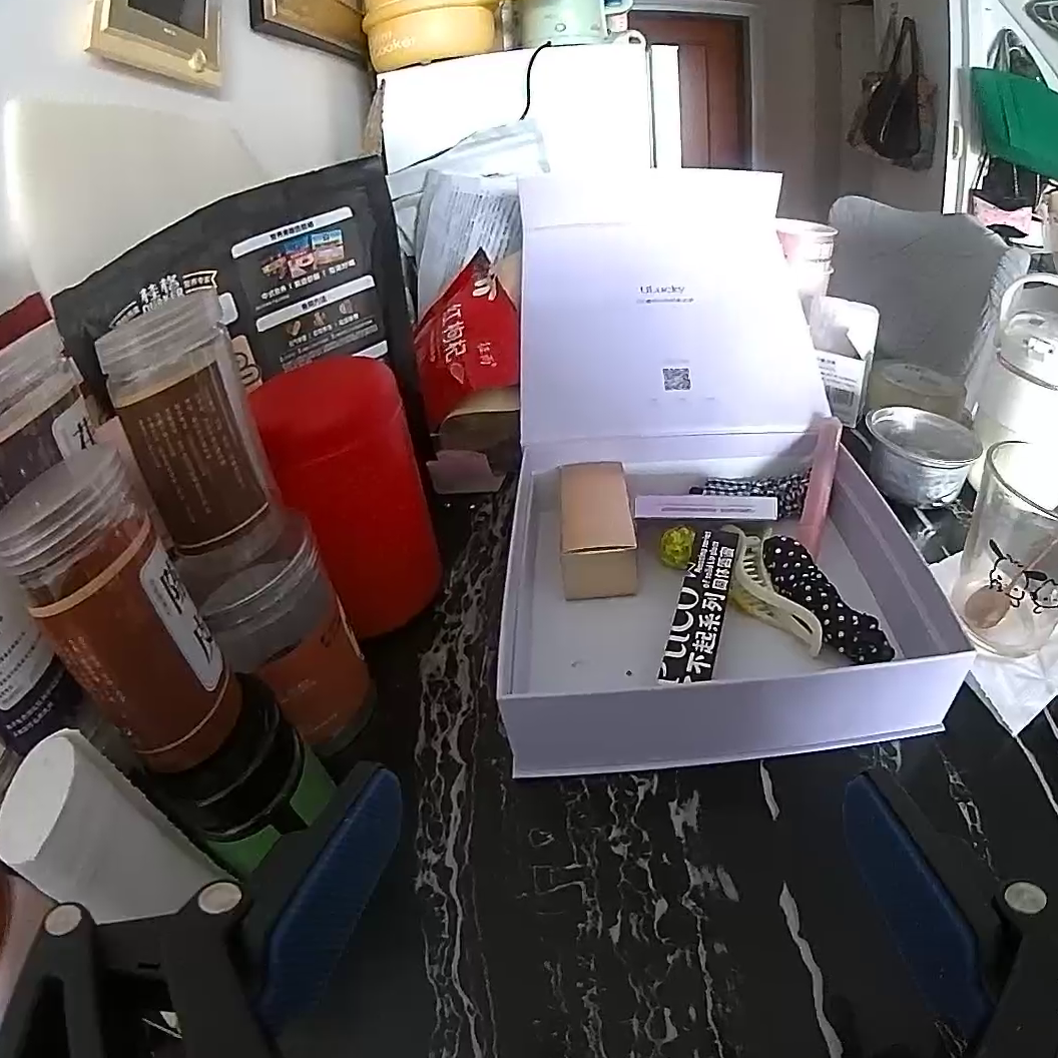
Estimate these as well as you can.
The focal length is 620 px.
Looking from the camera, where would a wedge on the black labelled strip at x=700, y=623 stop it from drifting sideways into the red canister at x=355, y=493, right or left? left
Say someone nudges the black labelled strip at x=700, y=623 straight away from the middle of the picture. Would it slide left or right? right
